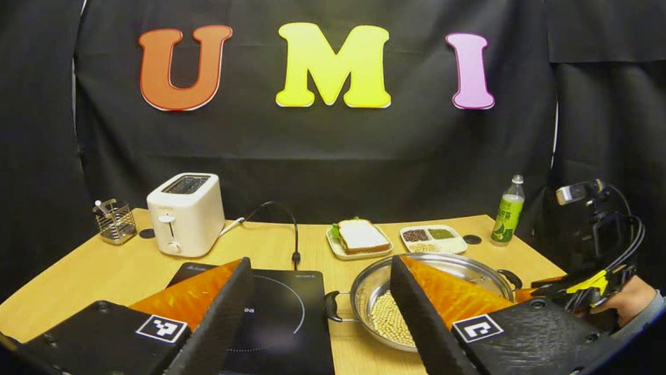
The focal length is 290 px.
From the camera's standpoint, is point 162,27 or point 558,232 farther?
point 558,232

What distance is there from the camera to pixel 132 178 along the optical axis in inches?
28.57

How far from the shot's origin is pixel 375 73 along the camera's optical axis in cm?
76.5

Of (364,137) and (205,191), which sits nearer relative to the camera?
(205,191)

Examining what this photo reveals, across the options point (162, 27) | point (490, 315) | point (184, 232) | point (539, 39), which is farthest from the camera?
point (539, 39)

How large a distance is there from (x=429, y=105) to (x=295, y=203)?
1.749 feet

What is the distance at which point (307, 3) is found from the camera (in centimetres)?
66.2

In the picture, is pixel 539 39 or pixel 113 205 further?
pixel 539 39

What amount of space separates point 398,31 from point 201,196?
2.557 ft

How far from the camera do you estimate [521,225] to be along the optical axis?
0.87 metres

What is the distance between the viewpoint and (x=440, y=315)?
0.09 meters

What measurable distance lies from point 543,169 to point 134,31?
1500 mm

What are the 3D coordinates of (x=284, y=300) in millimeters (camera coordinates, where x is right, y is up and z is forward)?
(-73, -204, 403)

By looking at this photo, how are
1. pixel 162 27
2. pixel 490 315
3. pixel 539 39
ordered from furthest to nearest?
pixel 539 39 > pixel 162 27 > pixel 490 315

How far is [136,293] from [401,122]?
2.719 feet

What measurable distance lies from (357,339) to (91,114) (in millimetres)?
981

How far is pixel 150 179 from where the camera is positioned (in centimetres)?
73.9

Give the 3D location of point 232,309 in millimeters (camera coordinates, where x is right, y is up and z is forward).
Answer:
(-45, -66, 113)

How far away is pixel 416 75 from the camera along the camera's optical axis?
0.77 metres

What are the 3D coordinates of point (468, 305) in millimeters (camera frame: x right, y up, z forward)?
(53, -57, 95)

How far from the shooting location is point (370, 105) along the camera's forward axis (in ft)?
2.59

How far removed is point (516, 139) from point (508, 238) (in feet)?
1.48

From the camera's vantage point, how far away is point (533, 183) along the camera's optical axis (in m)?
0.83
